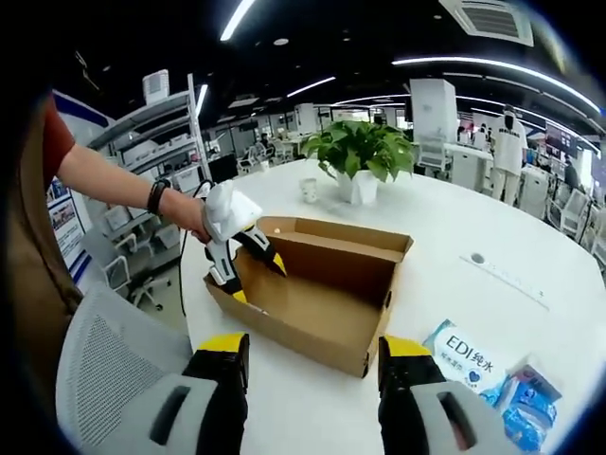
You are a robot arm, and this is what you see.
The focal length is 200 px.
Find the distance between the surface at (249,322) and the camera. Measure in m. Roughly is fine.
0.30

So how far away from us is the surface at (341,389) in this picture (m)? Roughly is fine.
0.21

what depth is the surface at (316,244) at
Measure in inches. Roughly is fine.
14

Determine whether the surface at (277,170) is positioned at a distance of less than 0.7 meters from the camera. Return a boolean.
false

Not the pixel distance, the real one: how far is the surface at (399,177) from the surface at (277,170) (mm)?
924

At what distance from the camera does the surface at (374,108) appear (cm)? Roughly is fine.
484

